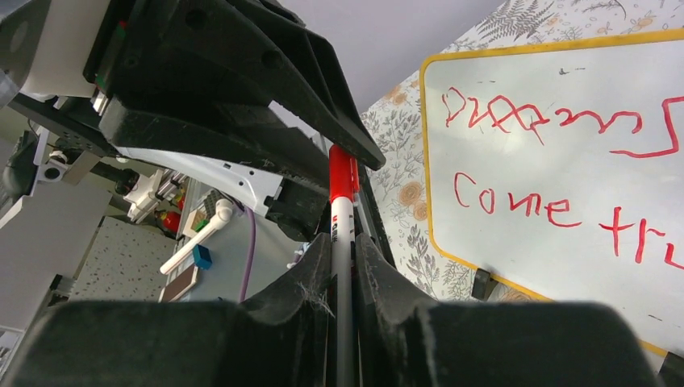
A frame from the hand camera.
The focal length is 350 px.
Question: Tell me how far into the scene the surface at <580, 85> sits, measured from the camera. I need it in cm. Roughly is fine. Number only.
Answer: 23

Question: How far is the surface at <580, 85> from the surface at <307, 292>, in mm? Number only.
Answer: 238

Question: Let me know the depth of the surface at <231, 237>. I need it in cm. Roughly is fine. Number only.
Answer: 78

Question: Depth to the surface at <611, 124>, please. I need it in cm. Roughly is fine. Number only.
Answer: 22

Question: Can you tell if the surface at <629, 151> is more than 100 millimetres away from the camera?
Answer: yes

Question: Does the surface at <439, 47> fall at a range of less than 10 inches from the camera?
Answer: no

